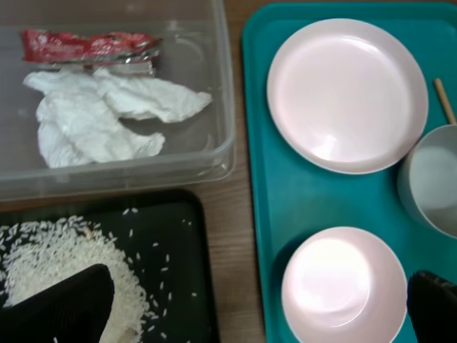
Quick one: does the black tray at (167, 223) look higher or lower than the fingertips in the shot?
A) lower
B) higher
B
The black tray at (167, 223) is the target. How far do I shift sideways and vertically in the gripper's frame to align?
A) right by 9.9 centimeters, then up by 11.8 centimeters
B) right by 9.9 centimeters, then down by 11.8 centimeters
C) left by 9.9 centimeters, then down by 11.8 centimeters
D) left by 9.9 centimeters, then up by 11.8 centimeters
C
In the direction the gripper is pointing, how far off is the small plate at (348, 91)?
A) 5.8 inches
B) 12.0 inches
B
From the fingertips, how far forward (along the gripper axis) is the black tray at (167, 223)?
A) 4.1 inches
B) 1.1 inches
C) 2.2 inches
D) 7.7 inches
D
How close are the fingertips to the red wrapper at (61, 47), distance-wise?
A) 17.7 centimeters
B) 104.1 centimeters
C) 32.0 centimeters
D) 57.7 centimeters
C
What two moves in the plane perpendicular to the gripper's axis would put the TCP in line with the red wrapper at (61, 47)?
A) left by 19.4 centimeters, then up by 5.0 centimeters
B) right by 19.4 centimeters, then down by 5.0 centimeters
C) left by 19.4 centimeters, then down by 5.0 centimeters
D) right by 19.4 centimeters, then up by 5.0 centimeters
A
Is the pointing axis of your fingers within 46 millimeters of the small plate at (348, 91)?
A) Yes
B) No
B
